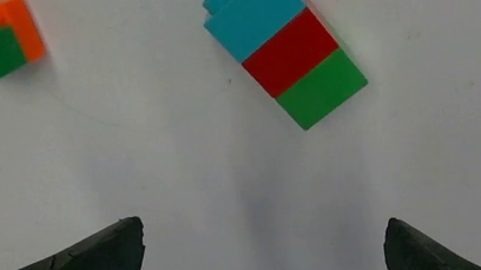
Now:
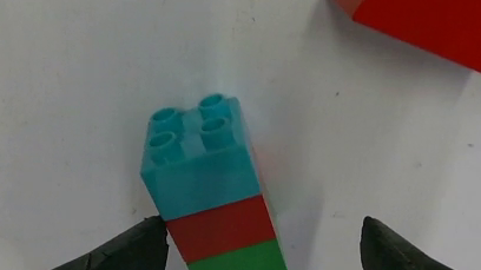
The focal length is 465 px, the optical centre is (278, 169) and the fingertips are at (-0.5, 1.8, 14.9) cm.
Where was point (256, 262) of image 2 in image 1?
[334, 78]
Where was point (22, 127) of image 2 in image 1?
[124, 26]
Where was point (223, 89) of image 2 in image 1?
out of view
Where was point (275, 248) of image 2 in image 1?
[343, 58]
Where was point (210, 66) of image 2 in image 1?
out of view
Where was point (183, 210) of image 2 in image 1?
[251, 46]
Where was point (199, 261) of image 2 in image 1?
[283, 93]
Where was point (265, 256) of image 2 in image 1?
[339, 70]
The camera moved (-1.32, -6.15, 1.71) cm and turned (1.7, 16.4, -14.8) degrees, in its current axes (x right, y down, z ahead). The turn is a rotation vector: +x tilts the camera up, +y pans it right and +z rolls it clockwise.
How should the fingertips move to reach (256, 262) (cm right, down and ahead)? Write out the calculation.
In image 1: (334, 78)
Lens distortion: small
With the camera's turn undone = (334, 78) rotated by (-1.7, -16.4, 14.8) degrees = (221, 92)
Parallax in y = 92 - 262 = -170 px
Pixels from centre = 92 - 169 = -77 px
Depth = (focal length * move down - pixels from centre * move ahead) / parallax = (465 * (-6.15) - (-77) * 1.71) / (-170) = (-2859.75 - (-131.67)) / (-170) = -2728.08 / (-170) = 16.0 cm
Right of the camera = (x - centre x) * depth / focal length = (256 - 278) * 16.0 / 465 = -0.8 cm
Down from the camera = (y - centre y) * depth / focal length = (262 - 169) * 16.0 / 465 = 3.2 cm
From the fingertips = (right, down, depth) - fingertips = (-0.8, 3.2, 16.0) - (-0.5, 1.8, 14.9) = (-0.3, 1.4, 1.1) cm
Between the fingers? maybe
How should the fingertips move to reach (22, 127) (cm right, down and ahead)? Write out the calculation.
In image 1: (124, 26)
Lens distortion: small
With the camera's turn undone = (124, 26) rotated by (-1.7, -16.4, 14.8) degrees = (9, -35)
Parallax in y = -35 - 127 = -162 px
Pixels from centre = -35 - 169 = -204 px
Depth = (focal length * move down - pixels from centre * move ahead) / parallax = (465 * (-6.15) - (-204) * 1.71) / (-162) = (-2859.75 - (-348.84)) / (-162) = -2510.91 / (-162) = 15.5 cm
Right of the camera = (x - centre x) * depth / focal length = (22 - 278) * 15.5 / 465 = -8.5 cm
Down from the camera = (y - centre y) * depth / focal length = (127 - 169) * 15.5 / 465 = -1.4 cm
From the fingertips = (right, down, depth) - fingertips = (-8.5, -1.4, 15.5) - (-0.5, 1.8, 14.9) = (-8.0, -3.2, 0.6) cm
Between the fingers? no
